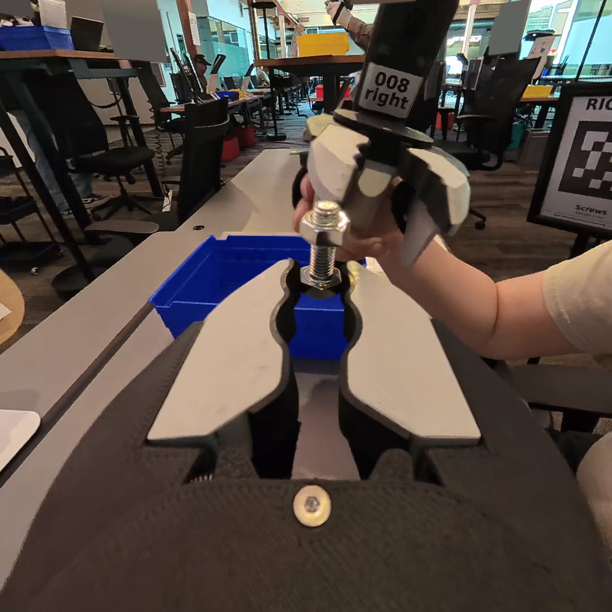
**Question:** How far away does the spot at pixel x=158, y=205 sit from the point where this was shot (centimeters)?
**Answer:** 299 centimeters or so.

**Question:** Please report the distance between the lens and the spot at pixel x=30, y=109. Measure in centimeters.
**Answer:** It's roughly 192 centimeters from the lens.

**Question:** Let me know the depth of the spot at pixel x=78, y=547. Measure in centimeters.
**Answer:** It's roughly 5 centimeters from the lens.

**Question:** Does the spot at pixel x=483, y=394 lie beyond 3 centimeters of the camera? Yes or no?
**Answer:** yes

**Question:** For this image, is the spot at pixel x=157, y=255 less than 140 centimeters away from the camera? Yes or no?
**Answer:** yes

